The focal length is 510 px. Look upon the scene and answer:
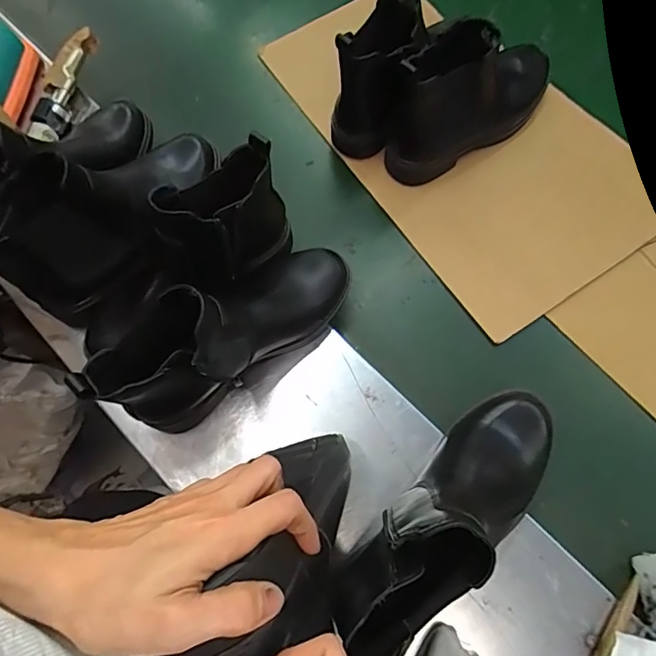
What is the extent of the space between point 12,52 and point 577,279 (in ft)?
2.49

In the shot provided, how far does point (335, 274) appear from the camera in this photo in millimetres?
528

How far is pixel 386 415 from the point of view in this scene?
1.696 feet

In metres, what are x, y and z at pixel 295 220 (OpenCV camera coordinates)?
(-0.042, -0.138, 0.654)

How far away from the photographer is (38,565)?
0.23m

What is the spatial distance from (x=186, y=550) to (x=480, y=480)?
0.902ft

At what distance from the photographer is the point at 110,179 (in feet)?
1.71

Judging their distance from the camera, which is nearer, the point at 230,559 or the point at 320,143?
the point at 230,559

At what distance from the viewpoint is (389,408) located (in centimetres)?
52.0

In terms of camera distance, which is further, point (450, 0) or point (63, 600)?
point (450, 0)

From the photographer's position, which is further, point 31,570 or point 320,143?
point 320,143

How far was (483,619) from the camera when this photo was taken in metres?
0.46

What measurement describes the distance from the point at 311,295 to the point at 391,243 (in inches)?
6.64

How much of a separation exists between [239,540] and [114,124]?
1.700 ft

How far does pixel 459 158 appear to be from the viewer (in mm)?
648

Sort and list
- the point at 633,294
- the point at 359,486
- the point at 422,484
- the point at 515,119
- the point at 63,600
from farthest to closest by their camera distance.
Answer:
1. the point at 515,119
2. the point at 633,294
3. the point at 359,486
4. the point at 422,484
5. the point at 63,600

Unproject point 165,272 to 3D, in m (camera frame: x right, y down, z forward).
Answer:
(-0.154, -0.053, 0.484)

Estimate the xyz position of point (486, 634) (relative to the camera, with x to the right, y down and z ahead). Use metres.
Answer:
(0.140, 0.272, 0.454)

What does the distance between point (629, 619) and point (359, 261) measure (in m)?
0.44

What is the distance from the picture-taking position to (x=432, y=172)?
24.93 inches

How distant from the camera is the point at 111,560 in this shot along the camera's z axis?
237mm

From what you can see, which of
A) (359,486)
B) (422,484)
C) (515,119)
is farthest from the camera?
(515,119)

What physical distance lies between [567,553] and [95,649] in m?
0.41
